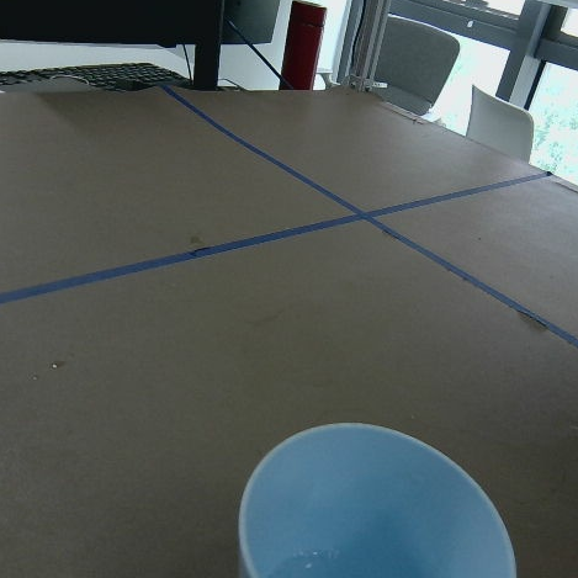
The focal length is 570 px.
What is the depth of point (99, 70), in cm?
108.7
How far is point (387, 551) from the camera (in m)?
0.202
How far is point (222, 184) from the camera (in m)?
0.559
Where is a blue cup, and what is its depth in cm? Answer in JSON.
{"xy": [348, 500], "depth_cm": 20.0}
